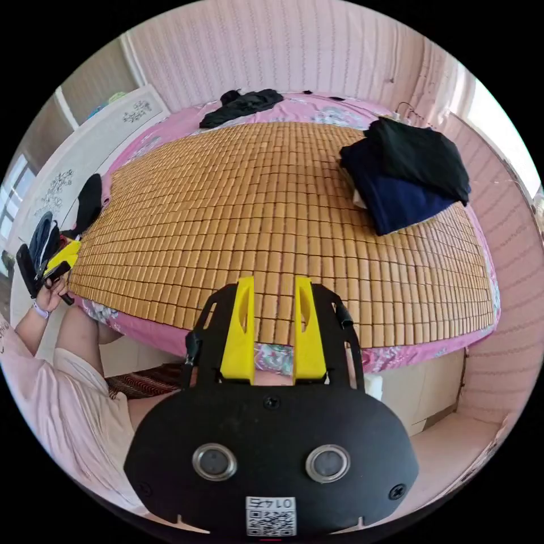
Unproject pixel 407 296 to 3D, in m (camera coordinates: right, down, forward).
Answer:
(0.259, 0.036, 0.237)

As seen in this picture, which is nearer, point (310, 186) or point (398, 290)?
point (398, 290)

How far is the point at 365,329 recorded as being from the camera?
0.230 metres

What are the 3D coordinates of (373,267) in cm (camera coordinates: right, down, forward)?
(18.9, -1.9, 26.1)

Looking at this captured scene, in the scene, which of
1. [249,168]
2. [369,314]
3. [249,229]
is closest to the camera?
[369,314]

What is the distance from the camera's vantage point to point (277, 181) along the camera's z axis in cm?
35.3

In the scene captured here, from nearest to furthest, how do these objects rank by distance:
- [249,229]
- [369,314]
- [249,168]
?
[369,314] < [249,229] < [249,168]

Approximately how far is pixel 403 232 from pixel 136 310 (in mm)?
631

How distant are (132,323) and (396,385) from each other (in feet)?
3.762

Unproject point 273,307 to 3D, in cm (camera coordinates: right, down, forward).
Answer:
(0.4, 4.9, 25.5)

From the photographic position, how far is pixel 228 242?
302 millimetres

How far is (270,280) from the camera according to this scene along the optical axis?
0.885 feet

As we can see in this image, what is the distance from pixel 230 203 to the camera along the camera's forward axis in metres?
0.339

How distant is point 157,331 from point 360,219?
481 millimetres

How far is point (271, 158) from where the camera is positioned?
388mm

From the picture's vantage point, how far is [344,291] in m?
0.253

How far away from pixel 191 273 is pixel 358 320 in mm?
319

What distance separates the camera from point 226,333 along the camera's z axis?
0.074 m

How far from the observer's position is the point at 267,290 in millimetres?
265

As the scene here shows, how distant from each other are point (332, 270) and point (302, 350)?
0.224 metres

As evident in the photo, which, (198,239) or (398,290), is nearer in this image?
(398,290)

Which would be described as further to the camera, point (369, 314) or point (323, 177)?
point (323, 177)

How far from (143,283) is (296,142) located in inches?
24.04
